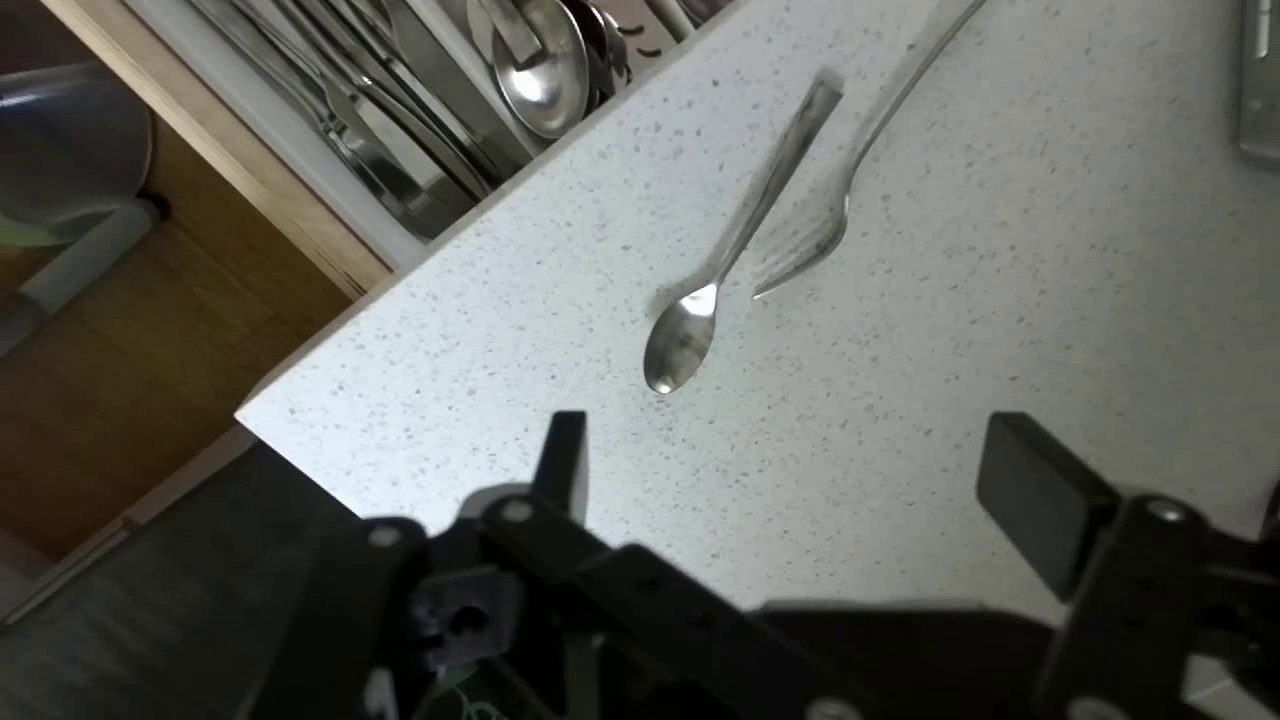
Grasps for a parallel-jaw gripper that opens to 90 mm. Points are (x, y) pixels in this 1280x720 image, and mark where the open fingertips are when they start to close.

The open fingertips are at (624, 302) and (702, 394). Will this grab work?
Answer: Yes

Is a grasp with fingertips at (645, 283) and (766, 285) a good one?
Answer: No

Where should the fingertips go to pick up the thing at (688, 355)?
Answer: [[632, 321], [720, 356]]

